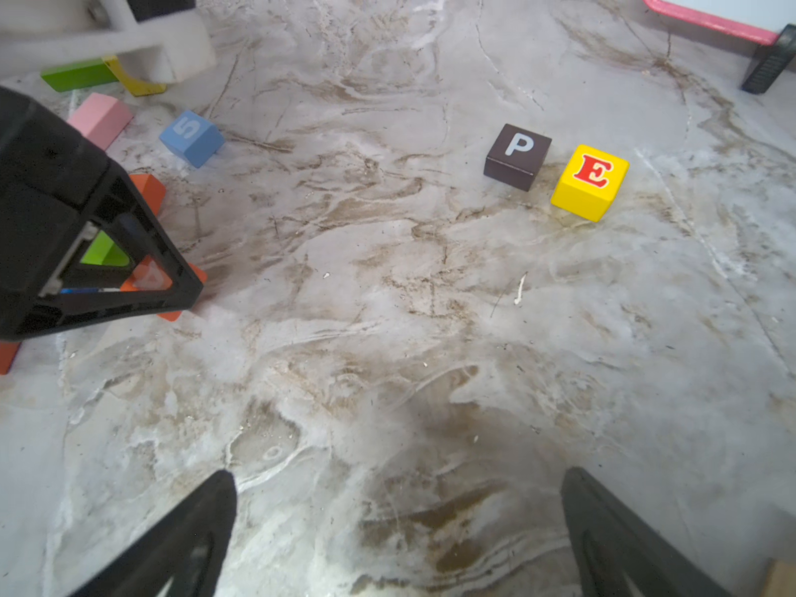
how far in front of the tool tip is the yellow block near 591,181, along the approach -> 12.7 centimeters
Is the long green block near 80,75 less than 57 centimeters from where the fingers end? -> Yes
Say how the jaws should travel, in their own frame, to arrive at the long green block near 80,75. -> 27.3 centimeters left, then 11.7 centimeters up, then 26.7 centimeters forward
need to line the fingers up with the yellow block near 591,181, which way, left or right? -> Right
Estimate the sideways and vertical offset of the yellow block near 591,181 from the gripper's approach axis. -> 10.2 centimeters right, then 5.9 centimeters up
